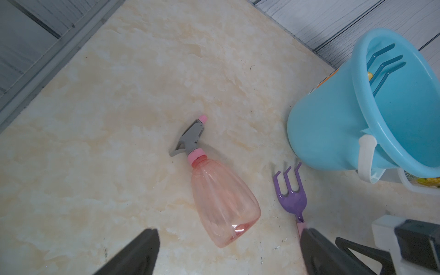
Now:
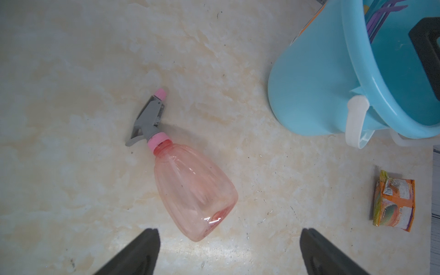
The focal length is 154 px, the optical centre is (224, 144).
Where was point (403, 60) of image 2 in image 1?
[403, 116]
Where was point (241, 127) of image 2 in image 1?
[262, 154]
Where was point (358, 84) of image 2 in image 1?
[367, 126]
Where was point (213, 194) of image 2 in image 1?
[242, 205]
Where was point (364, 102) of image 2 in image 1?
[372, 139]
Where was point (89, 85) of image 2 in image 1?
[150, 105]
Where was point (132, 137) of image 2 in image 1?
[176, 149]
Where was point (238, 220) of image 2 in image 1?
[254, 242]
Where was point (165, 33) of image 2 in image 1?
[210, 76]
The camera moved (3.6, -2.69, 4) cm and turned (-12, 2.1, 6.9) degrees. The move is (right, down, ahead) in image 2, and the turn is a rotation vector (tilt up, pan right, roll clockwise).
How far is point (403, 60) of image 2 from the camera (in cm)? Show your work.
Same point in image 1: (403, 116)
Lens distortion: small, but non-square pixels can throw off triangulation
Depth ~ 22.7 cm
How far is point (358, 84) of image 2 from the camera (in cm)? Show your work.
Same point in image 1: (367, 126)
Lens distortion: small
With the camera's turn undone = (367, 126) rotated by (12, -2.1, -6.9) degrees = (360, 76)
Disparity in y = 76 - 84 = -8 px, too small to triangulate
Depth ~ 15.1 cm
